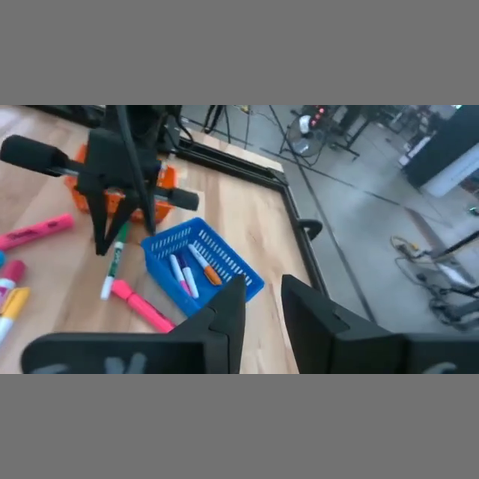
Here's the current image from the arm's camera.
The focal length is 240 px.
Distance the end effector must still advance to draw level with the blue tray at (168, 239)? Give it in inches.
9.3 in

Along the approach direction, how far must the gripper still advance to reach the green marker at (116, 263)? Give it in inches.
8.1 in

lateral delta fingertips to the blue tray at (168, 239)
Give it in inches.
4.5 in left

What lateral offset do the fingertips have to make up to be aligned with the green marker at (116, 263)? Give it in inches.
7.2 in left

